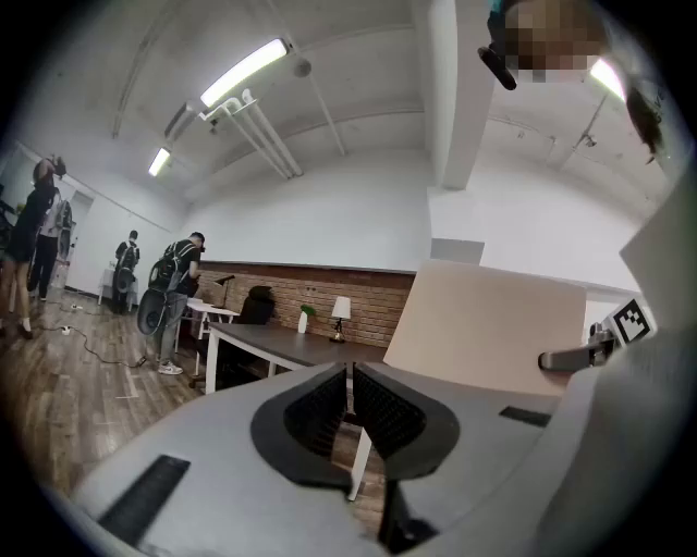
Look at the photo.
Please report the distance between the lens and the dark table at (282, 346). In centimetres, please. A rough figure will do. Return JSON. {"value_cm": 89}
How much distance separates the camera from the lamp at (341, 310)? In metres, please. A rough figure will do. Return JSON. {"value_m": 1.39}
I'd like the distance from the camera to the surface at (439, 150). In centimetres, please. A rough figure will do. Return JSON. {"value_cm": 122}
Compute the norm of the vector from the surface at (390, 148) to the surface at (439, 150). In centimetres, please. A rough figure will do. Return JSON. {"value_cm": 87}
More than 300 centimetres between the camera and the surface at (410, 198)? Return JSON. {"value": false}
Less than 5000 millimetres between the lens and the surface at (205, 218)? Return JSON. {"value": true}
